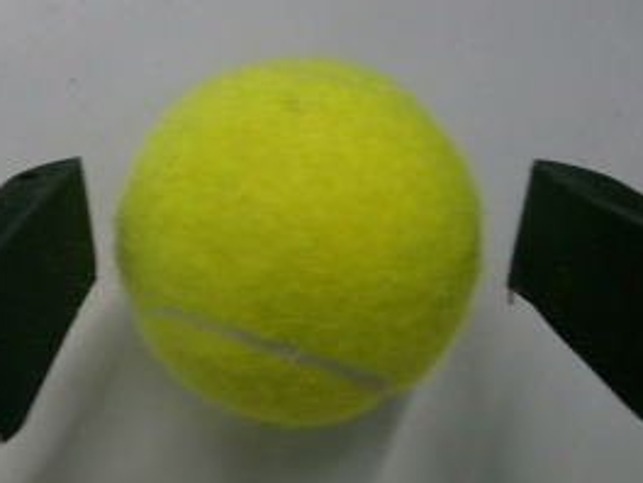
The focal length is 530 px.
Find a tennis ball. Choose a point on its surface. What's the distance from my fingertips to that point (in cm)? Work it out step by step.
Where the fingertips would meet: pixel (293, 211), depth: about 10.8 cm
Tennis ball: pixel (298, 240), depth: about 7.1 cm
Forward = object depth - fingertip depth = 7.1 - 10.8 = -3.7 cm
Right of the fingertips: about -0.1 cm
Down from the fingertips: about 0.5 cm
Straight-line distance = sqrt(forward^2 + right^2 + down^2) = sqrt((-3.7)^2 + (-0.1)^2 + 0.5^2) = 3.7 cm
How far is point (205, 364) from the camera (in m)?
0.081
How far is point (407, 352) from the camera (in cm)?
8.0
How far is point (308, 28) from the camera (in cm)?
17.6
